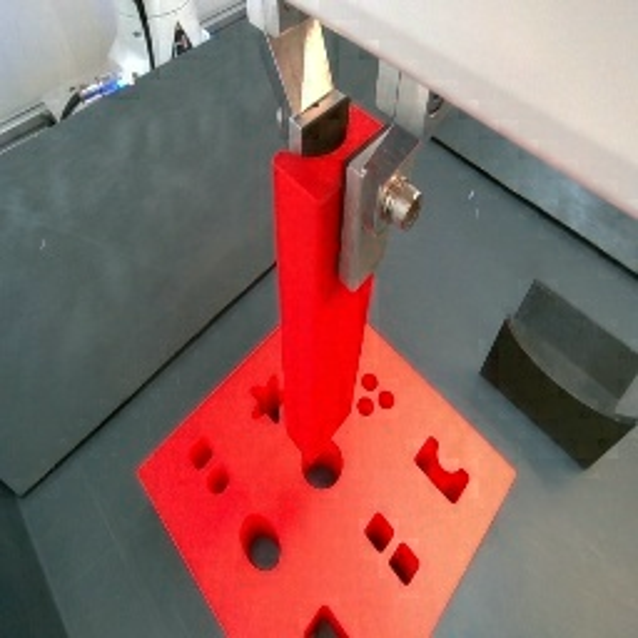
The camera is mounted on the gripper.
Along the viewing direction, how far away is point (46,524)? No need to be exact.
~36 centimeters

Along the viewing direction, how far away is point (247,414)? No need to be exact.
~35 centimeters

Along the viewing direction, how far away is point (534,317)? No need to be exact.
~44 centimeters

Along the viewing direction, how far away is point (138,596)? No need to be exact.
~33 centimeters

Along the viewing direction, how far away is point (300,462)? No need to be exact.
~33 centimeters

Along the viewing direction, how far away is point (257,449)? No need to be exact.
~34 centimeters

